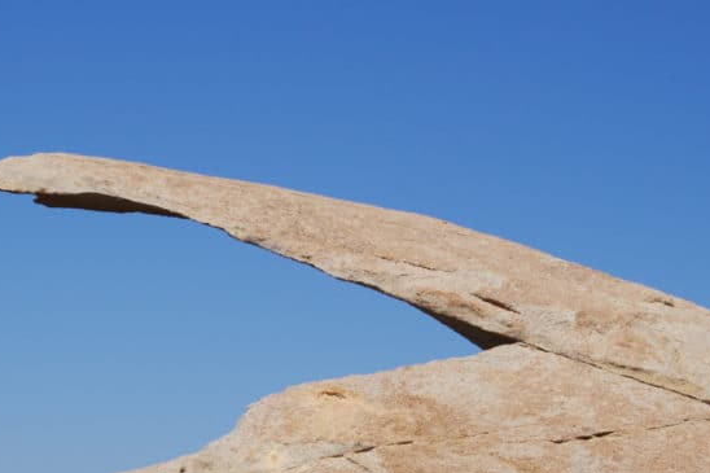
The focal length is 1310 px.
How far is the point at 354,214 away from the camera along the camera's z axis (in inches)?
366

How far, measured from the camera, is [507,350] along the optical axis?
8.23 meters

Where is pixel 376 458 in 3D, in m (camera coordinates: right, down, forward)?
(0.12, 1.24, 7.30)

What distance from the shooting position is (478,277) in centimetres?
867

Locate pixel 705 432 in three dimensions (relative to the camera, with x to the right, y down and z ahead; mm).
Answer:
(2064, 1155, 7773)

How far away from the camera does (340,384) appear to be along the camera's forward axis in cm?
785

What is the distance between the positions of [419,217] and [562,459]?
9.24ft

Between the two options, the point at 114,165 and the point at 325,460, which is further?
the point at 114,165

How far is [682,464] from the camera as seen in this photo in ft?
24.7

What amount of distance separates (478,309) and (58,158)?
119 inches

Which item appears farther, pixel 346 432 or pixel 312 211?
pixel 312 211

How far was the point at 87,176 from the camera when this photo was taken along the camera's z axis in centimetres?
865

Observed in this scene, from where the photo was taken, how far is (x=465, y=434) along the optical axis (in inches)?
297

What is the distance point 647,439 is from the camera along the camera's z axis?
764 centimetres

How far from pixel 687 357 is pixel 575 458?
1313mm

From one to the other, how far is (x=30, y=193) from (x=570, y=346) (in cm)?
362

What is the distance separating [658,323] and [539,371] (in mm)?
1087

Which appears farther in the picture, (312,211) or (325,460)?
(312,211)

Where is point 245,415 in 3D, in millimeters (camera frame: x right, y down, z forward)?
(-645, 1054, 7666)

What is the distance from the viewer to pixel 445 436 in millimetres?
7516

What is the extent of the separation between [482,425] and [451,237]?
2048 mm
